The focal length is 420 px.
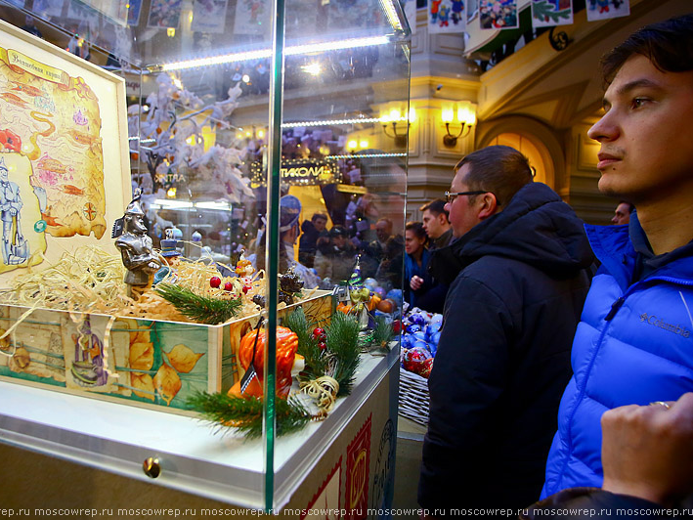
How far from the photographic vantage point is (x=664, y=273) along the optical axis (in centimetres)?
59

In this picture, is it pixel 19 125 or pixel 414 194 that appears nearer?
pixel 19 125

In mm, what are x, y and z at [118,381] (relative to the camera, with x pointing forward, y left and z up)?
(733, 398, -213)

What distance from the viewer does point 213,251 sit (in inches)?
55.8

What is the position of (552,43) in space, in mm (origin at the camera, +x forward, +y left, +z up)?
(4445, -2145, 2253)

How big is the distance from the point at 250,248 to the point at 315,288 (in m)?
0.25

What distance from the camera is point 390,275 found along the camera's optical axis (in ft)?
4.76

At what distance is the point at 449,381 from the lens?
3.36 ft

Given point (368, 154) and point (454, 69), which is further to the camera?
point (454, 69)

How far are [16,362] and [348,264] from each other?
2.69ft

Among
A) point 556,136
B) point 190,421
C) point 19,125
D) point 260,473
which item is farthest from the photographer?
point 556,136

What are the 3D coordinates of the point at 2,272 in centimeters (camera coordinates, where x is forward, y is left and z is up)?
(117, 97, -3)

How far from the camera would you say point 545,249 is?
1076 mm

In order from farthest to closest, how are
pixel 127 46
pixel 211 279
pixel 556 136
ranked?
1. pixel 556 136
2. pixel 127 46
3. pixel 211 279

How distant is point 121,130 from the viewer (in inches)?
63.2

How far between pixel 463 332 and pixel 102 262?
1001mm

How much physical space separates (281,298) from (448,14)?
4029 millimetres

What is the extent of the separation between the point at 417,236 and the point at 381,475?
1.78 metres

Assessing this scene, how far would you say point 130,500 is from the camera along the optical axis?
1.95 ft

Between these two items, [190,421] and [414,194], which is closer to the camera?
[190,421]

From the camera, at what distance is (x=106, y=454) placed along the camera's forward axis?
61cm

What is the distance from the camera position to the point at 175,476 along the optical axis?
0.56m

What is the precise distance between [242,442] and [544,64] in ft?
17.1
